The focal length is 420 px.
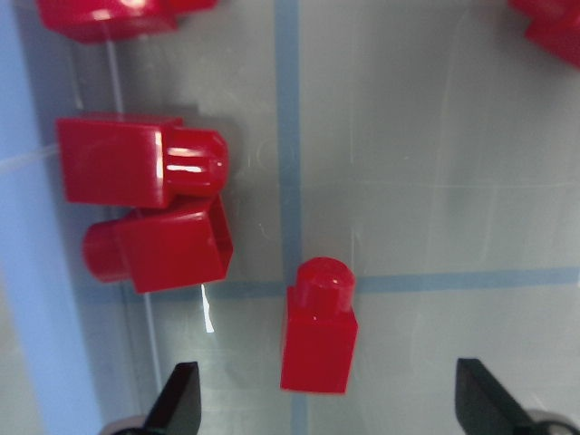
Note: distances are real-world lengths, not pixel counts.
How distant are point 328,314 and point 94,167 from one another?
11.0 cm

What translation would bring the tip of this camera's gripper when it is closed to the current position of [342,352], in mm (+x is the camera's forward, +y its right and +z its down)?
(23, 9, 1)

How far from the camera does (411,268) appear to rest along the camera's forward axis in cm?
21.3

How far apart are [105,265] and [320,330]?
0.093 m

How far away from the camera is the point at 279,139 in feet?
0.616

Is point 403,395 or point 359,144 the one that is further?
point 403,395

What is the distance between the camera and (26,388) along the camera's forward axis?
19.9 centimetres

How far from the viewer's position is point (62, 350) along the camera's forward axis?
0.654ft

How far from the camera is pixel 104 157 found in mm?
151

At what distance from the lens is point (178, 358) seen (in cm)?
22.4

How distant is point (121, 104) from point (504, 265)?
7.82 inches

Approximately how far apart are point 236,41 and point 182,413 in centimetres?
14.1

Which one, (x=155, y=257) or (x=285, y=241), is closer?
(x=155, y=257)

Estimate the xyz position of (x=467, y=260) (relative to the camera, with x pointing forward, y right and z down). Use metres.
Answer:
(0.213, 0.089, 0.021)

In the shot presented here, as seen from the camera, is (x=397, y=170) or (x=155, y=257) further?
(x=397, y=170)

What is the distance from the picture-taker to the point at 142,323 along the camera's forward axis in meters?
0.216

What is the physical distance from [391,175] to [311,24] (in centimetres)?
7.5

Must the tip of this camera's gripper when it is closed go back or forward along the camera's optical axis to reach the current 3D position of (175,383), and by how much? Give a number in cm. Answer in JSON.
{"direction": "back", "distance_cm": 3.1}

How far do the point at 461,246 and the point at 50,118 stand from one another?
0.647 feet

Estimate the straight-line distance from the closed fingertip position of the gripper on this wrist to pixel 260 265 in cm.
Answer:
6.5

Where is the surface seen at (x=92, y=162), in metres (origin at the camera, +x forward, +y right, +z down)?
(0.151, -0.072, -0.020)

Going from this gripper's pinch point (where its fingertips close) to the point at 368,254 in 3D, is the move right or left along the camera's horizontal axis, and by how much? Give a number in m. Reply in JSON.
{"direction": "right", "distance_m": 0.025}

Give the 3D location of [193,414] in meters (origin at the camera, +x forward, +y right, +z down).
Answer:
(0.137, -0.032, 0.064)

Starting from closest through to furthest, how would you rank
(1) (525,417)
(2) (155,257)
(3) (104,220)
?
1. (1) (525,417)
2. (2) (155,257)
3. (3) (104,220)

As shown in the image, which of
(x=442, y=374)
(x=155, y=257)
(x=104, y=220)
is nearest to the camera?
(x=155, y=257)

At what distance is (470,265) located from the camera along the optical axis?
0.702 feet

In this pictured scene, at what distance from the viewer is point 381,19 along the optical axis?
0.571 feet
